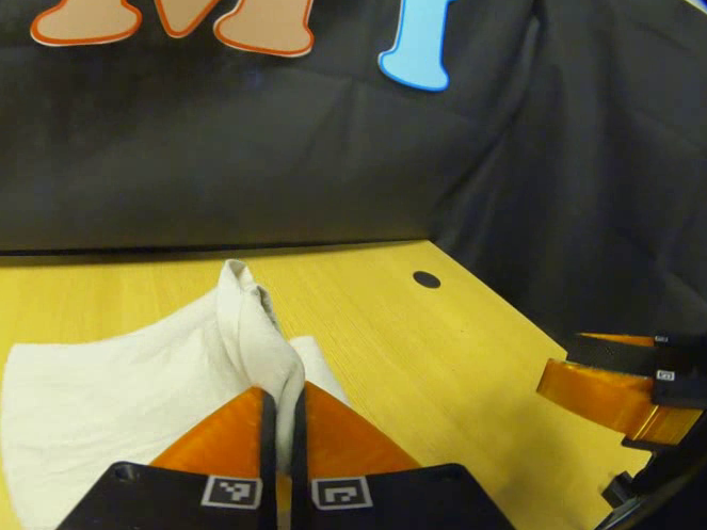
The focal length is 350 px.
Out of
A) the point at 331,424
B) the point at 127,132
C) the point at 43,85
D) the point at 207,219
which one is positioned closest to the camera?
the point at 331,424

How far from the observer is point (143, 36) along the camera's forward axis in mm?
210

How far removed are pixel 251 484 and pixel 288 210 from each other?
418 mm

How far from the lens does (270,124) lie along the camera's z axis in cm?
36.0

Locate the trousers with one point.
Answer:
(119, 396)

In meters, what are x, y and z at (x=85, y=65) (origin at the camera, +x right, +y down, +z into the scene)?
(-0.246, -0.218, 0.195)

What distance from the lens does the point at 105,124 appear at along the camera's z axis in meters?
0.251

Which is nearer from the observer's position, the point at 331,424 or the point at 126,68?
the point at 331,424

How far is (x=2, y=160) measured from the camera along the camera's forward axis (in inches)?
7.73

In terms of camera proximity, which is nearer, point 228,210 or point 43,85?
point 43,85

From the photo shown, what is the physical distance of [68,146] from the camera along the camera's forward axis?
9.50 inches

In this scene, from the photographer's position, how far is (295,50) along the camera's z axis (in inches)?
12.14

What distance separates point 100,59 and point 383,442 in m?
0.394

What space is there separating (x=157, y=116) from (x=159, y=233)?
0.563ft

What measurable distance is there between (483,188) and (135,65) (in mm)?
636

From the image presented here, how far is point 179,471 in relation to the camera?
0.220 feet

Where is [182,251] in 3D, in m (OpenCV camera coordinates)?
(-0.238, -0.020, 0.435)

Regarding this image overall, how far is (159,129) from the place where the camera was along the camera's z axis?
11.52 inches
